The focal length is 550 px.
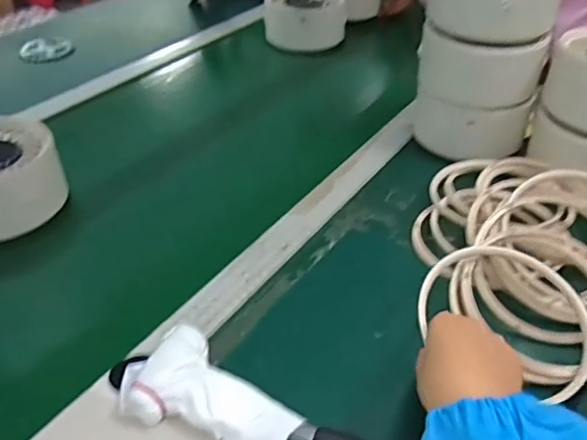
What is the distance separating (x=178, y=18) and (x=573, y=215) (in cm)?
90.9

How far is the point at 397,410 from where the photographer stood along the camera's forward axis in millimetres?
410

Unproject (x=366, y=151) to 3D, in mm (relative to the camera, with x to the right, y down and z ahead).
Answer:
(94, -89, 720)

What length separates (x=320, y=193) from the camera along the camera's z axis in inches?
25.25

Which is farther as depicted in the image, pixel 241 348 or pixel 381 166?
pixel 381 166

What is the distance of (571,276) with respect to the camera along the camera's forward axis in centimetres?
51.8

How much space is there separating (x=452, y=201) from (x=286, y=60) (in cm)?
56.5

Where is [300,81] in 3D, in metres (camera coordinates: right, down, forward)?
(0.013, -0.260, 1.048)

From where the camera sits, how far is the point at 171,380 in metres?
0.40

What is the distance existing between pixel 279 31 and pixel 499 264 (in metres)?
0.65

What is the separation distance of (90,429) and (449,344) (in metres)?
0.26

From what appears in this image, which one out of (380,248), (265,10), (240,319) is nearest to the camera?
(240,319)

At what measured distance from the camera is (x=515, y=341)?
0.46 m

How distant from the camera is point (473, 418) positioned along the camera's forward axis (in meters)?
0.29

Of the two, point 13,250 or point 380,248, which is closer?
point 380,248

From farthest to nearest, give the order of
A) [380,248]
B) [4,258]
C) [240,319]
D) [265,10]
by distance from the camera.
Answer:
[265,10] > [4,258] > [380,248] > [240,319]

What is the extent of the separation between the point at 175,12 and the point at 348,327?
91.8cm

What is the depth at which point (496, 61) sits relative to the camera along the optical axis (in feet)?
2.01

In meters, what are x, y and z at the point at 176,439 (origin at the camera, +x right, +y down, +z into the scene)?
(-0.084, 0.158, 0.395)

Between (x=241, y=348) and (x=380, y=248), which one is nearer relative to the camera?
(x=241, y=348)

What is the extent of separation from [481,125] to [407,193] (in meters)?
0.12

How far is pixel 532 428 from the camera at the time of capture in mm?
287

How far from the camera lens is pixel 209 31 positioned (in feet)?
3.43
